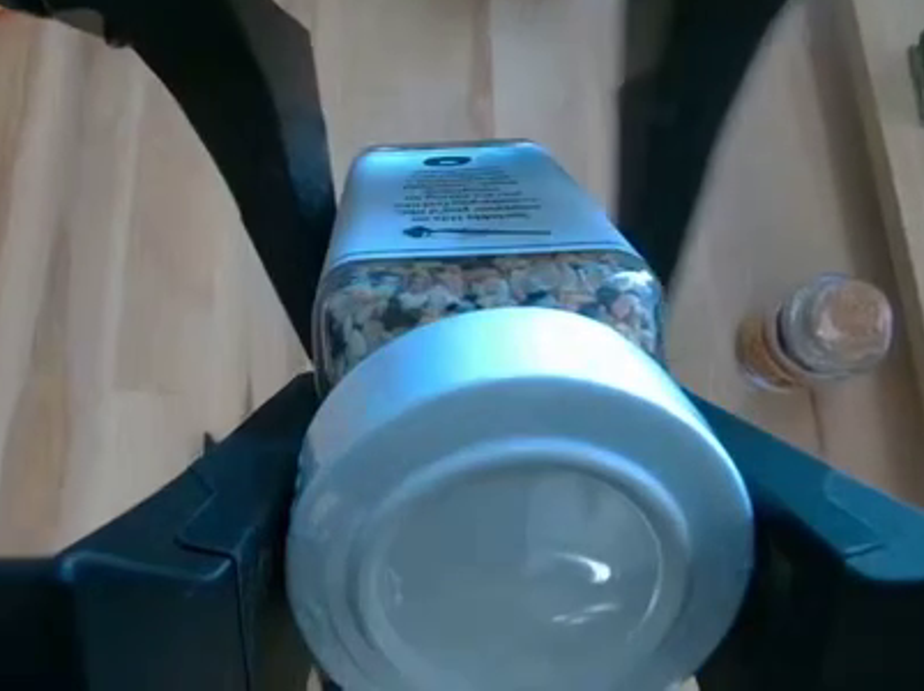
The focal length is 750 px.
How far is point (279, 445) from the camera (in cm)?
8.1
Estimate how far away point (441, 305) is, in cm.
8.7
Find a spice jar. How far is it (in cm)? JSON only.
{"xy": [489, 240], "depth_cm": 9.7}
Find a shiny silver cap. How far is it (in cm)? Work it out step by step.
Location: (524, 519)
Edge pixels: (298, 499), (747, 499)
Apparent size = 747 - 298 = 449 px
True size ≈ 4.0 cm
Distance = focal length · true size / apparent size = 750 · 4.0 / 449 = 6.7 cm
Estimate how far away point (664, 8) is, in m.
0.111
